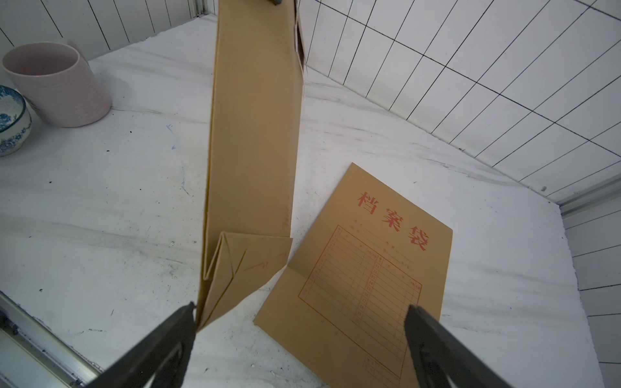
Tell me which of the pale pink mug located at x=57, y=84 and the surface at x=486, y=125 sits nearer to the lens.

pale pink mug located at x=57, y=84

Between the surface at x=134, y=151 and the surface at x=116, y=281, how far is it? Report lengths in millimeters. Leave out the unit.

209

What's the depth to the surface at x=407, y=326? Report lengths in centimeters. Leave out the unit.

9.7

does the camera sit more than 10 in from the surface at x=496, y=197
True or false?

true

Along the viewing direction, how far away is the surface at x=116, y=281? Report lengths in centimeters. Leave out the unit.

28.0

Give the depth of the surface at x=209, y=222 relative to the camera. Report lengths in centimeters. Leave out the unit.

10.1

